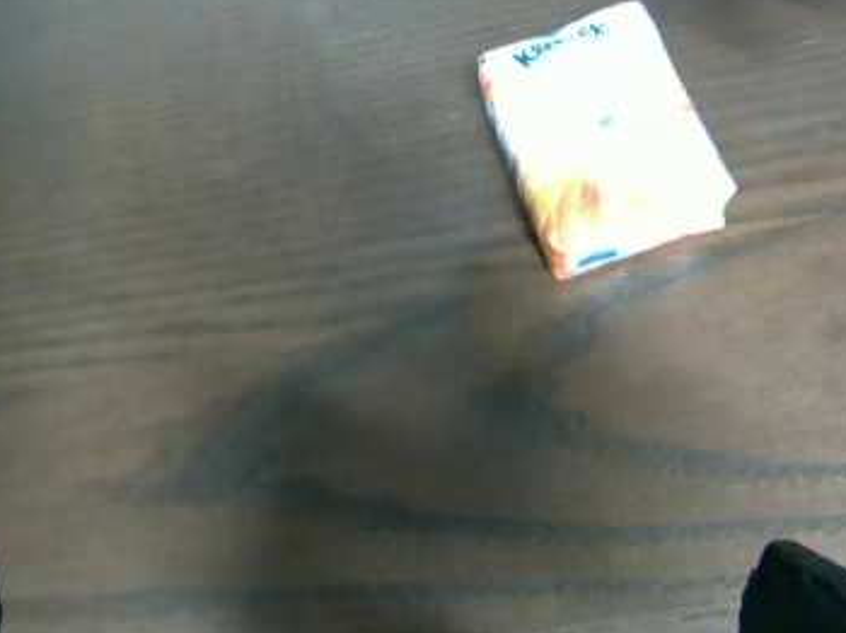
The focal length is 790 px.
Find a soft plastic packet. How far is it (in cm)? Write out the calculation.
Pixel: (603, 134)
Edges: (564, 27), (650, 248)
Size in the image = sqrt((650 - 564)^2 + (248 - 27)^2) = 237 px
True size: about 7.3 cm
Depth = focal length * true size / size in the image = 790 * 7.3 / 237 = 24.3 cm
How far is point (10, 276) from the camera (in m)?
0.274
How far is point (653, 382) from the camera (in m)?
0.226
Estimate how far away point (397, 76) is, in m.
0.278
